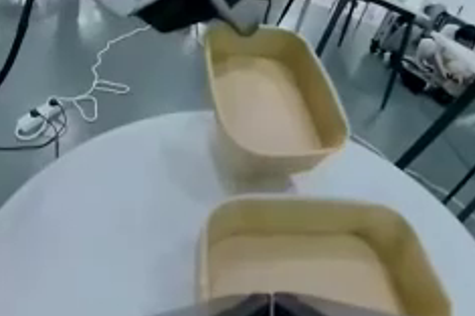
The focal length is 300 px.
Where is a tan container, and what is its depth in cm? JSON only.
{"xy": [279, 112], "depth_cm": 30.7}
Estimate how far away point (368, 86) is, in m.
2.511
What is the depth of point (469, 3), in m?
3.921
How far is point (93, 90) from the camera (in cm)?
140.2
